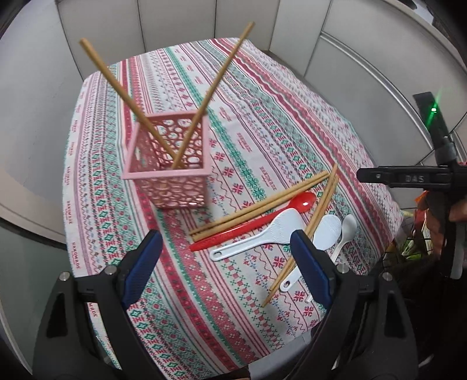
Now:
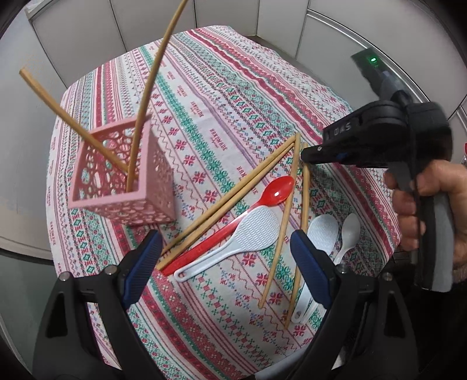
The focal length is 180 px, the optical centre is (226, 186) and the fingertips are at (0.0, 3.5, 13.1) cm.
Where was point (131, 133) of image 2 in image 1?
[184, 123]
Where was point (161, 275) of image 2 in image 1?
[188, 256]
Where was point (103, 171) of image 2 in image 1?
[152, 152]
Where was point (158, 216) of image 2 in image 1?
[195, 199]
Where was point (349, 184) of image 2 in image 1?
[349, 190]
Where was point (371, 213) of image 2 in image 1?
[366, 216]
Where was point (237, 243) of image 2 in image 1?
[270, 234]
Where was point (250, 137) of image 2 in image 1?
[271, 143]
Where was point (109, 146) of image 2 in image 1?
[160, 131]
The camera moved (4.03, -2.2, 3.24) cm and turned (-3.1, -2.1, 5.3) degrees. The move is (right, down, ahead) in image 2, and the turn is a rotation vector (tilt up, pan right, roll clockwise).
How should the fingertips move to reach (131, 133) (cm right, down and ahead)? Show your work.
In image 1: (184, 123)
Lens distortion: too large to triangulate
Depth by eye ~ 14.1 cm
Right of the camera ~ -8.6 cm
Down from the camera ~ -4.7 cm
From the fingertips = (right, down, depth) - fingertips = (-8.6, -4.7, 14.1) - (0.0, 3.5, 13.1) = (-8.6, -8.2, 1.0) cm
If I closed now, would that point be between the fingertips? no
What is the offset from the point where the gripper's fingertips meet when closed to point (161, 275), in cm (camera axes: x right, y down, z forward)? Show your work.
In image 1: (188, 256)
Lens distortion: too large to triangulate
Depth by eye ~ 16.3 cm
Right of the camera ~ -6.8 cm
Down from the camera ~ 9.4 cm
From the fingertips = (right, down, depth) - fingertips = (-6.8, 9.4, 16.3) - (0.0, 3.5, 13.1) = (-6.8, 5.9, 3.2) cm
If I closed now, would that point be between the fingertips? no
